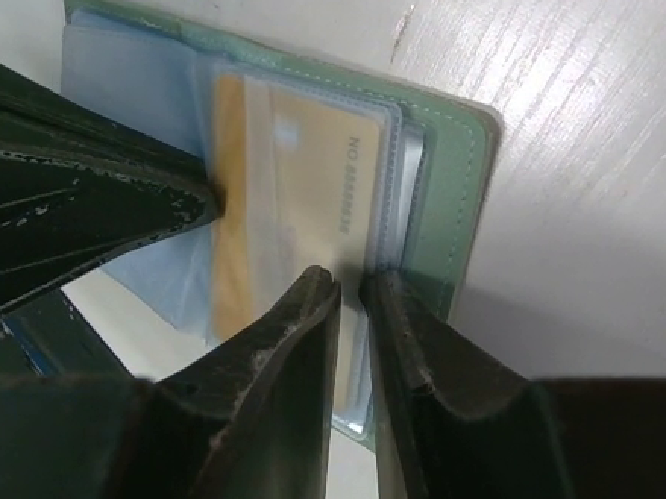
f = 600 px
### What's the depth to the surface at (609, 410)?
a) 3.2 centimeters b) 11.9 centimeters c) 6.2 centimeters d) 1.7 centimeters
a) 3.2 centimeters

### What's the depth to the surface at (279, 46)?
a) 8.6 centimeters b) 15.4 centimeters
b) 15.4 centimeters

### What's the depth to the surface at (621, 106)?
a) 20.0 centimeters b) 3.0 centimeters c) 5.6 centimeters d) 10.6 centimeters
d) 10.6 centimeters

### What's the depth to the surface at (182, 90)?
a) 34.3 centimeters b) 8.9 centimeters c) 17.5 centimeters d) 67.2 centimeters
c) 17.5 centimeters

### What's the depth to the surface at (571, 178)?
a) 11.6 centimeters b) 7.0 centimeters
a) 11.6 centimeters

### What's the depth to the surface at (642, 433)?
3.1 centimeters

